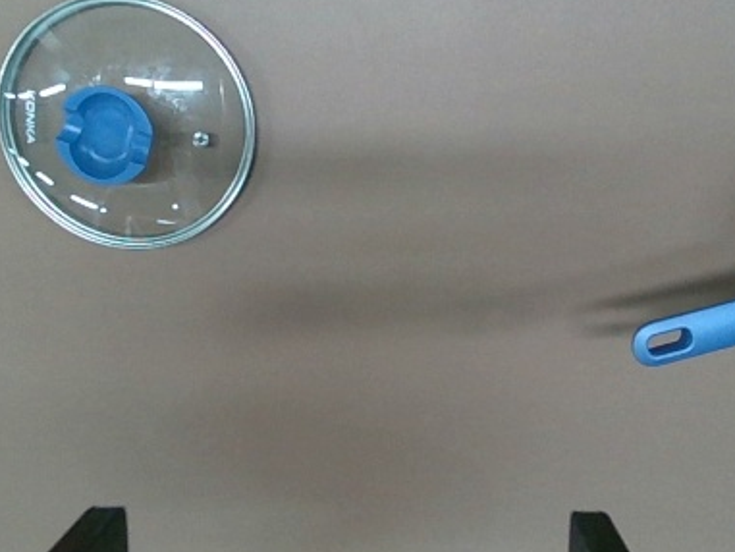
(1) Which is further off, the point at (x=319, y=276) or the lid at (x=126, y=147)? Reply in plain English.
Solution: That would be the point at (x=319, y=276).
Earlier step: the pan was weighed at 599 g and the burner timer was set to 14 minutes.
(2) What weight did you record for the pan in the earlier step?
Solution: 599 g
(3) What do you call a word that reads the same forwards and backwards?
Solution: A word that reads the same in both directions is called a palindrome.
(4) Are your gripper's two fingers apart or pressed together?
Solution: Apart
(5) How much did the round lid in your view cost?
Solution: I can't tell the lid's price from a photo.
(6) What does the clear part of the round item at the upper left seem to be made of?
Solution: Glass
